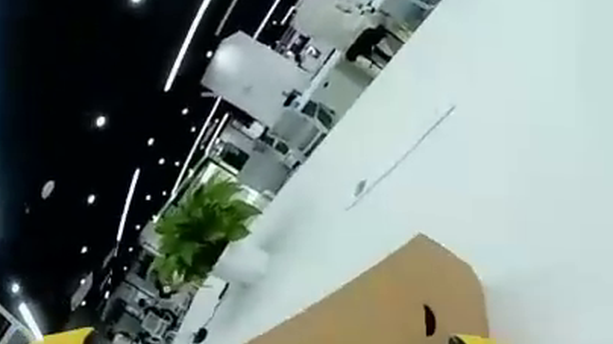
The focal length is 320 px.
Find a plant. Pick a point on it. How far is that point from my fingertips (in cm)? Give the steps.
Where the fingertips would meet: at (290, 326), depth ≈ 12.8 cm
Plant: at (201, 228), depth ≈ 86.3 cm
Forward = object depth − fingertip depth = 86.3 − 12.8 = 73.5 cm
Right of the fingertips ≈ -18.4 cm
Down from the fingertips ≈ 3.2 cm
Straight-line distance = √(forward² + right² + down²) = √(73.5² + (-18.4)² + 3.2²) = 75.8 cm
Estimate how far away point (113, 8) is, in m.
2.31
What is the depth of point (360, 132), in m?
0.83
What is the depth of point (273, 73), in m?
5.74
